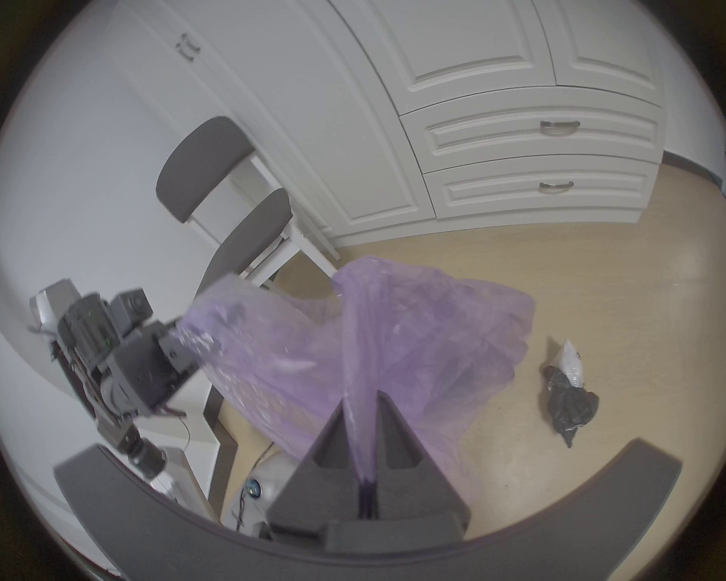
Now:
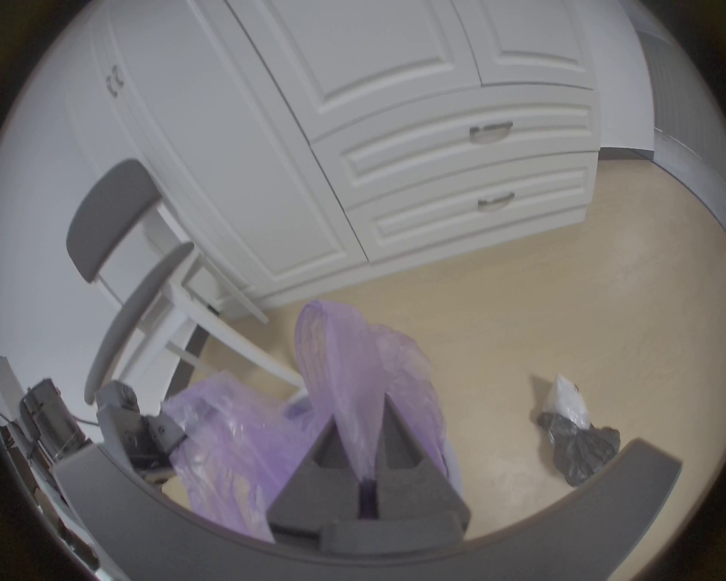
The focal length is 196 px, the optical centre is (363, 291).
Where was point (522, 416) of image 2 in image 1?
[533, 365]
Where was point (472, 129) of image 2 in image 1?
[543, 123]
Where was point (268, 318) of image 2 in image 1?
[339, 255]
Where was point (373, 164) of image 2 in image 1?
[453, 139]
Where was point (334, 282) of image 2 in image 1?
[402, 231]
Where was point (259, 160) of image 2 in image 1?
[352, 124]
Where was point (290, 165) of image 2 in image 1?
[380, 131]
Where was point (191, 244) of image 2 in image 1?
[284, 191]
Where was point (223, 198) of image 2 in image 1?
[314, 153]
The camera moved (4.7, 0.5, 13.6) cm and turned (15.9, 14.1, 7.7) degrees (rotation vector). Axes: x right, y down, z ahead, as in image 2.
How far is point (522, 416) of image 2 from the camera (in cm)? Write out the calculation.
In image 1: (533, 365)
Lens distortion: too large to triangulate
Estimated depth ≈ 26.1 cm
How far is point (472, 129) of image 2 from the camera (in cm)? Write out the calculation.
In image 1: (543, 123)
Lens distortion: too large to triangulate
Estimated depth ≈ 31.8 cm
